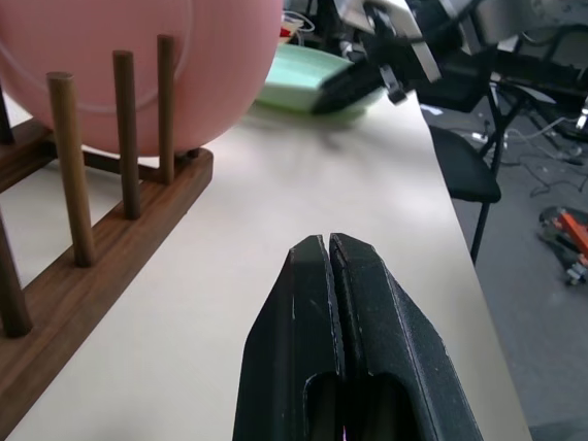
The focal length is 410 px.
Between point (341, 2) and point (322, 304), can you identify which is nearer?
point (322, 304)

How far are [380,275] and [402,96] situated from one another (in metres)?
0.316

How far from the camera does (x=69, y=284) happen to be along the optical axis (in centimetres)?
15.5

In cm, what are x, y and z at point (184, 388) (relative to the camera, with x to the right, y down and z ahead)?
(-4.1, 6.4, 15.2)

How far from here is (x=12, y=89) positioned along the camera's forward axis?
23.8cm

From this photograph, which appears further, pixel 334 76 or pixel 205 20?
pixel 334 76

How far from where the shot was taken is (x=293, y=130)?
362mm

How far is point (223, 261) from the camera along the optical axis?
212 millimetres

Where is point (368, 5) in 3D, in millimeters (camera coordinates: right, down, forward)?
(57, -165, 305)

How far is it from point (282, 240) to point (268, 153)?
0.111 m

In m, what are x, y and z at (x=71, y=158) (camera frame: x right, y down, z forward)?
(-0.075, -0.021, 0.135)

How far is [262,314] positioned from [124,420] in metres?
0.101

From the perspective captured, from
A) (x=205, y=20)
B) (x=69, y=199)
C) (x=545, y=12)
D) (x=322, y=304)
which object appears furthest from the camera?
(x=545, y=12)

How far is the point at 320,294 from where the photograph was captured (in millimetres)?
71

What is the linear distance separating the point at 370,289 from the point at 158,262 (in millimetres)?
155

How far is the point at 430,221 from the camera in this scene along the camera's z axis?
0.282 m

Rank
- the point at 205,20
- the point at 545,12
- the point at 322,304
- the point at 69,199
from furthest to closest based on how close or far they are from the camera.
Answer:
the point at 545,12, the point at 205,20, the point at 69,199, the point at 322,304

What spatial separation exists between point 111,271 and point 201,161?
104 mm

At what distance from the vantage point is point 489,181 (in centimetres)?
103.4

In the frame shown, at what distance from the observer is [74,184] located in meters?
0.141

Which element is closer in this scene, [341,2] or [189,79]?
[189,79]

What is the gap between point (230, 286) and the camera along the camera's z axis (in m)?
0.198

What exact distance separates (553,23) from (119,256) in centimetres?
35.9
